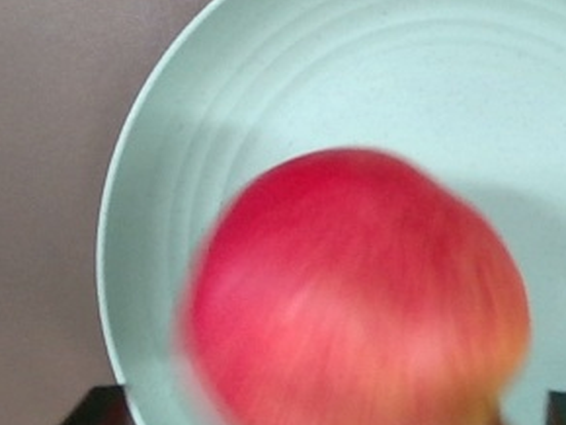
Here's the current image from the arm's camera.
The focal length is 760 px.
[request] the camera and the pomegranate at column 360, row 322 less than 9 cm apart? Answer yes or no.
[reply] No
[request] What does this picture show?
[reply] It shows a close, blurry view of a red and yellowish fruit-like object over a pale green plate on a brownish-grey surface.
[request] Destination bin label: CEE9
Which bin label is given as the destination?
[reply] CEE9
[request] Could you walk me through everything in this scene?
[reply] A blurry, rounded red object with yellowish patches, looking like a piece of fruit, sits over a pale mint-green plate with faint circular ridges. The plate rests on a plain brownish-grey surface. Small dark shapes, likely the gripper's tips, show at the lower left and right edges.
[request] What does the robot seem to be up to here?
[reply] It seems to be picking up or putting down something round on a plate.
